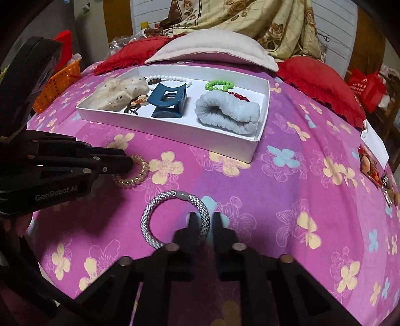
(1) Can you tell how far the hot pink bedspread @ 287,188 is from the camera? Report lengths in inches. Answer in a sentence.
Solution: It's 5.6 inches away.
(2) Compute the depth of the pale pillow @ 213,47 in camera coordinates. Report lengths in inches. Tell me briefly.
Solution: About 13.3 inches from the camera.
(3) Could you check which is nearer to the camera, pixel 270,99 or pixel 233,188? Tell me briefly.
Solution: Should be pixel 233,188.
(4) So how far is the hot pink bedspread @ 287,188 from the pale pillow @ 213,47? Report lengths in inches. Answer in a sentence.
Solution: It comes to 17.5 inches.
